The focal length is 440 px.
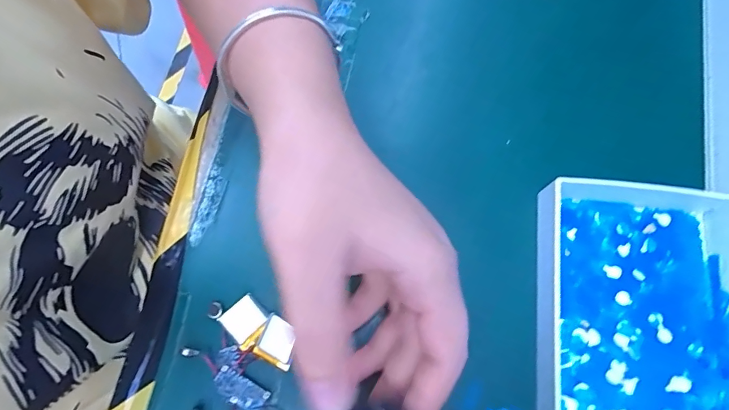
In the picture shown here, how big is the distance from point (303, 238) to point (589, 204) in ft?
0.60

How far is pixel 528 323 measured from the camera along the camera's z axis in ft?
2.00

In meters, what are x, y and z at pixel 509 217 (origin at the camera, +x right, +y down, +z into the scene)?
(0.204, 0.017, 0.618)

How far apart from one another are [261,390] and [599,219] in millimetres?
208

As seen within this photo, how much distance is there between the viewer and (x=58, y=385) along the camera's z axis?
21.3 cm

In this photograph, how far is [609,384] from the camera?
224mm

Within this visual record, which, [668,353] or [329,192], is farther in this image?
[668,353]

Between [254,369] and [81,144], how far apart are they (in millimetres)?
142

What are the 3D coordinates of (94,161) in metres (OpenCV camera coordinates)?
(-0.138, -0.022, 0.224)

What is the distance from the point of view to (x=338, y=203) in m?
0.16

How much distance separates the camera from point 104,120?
230 millimetres

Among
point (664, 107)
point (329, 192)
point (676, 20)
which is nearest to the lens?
point (329, 192)

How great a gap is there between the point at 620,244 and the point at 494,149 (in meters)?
0.37

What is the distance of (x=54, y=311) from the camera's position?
0.750ft

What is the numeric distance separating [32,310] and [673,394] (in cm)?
32.6

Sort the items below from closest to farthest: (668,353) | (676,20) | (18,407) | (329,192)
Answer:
(329,192) → (18,407) → (668,353) → (676,20)

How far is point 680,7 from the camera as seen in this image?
0.37 meters

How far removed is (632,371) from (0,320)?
0.31 m

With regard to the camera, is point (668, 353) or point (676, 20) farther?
point (676, 20)

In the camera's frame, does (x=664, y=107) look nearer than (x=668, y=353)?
No

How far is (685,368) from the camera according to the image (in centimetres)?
22.7

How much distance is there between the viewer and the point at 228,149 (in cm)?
26.2

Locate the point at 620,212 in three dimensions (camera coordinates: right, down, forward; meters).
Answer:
(0.147, 0.004, 0.252)
